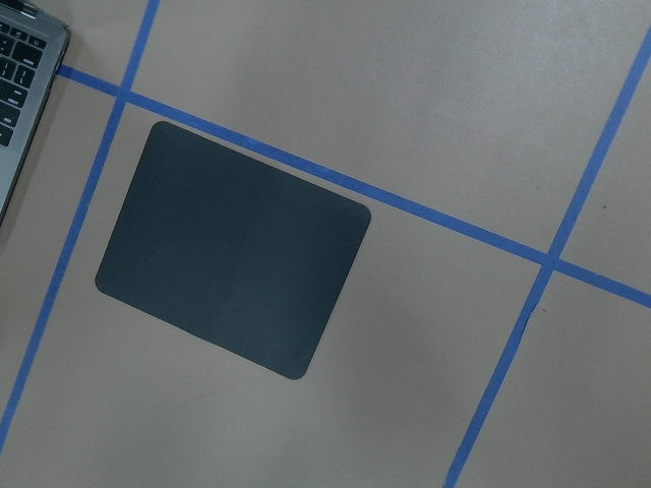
From the viewpoint of this photo, the point at (237,107) is 41cm away.
The point at (490,440) sits 40cm from the camera.
The picture puts the point at (123,299) at a depth of 43cm.
The point at (129,114) appears at a camera distance of 42cm.
The picture puts the point at (264,365) at a depth of 41cm.
